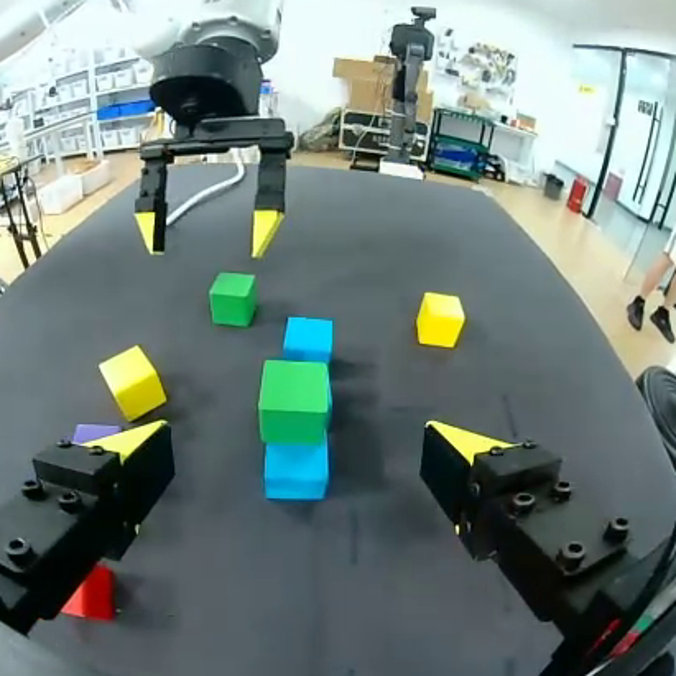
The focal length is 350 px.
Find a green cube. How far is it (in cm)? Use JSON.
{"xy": [293, 390], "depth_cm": 15.2}
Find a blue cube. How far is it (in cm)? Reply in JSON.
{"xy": [308, 334], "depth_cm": 22.5}
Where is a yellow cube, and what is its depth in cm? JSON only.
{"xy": [129, 374], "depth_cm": 18.4}
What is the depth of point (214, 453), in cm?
18.2
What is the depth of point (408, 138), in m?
2.290
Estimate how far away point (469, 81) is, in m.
3.365
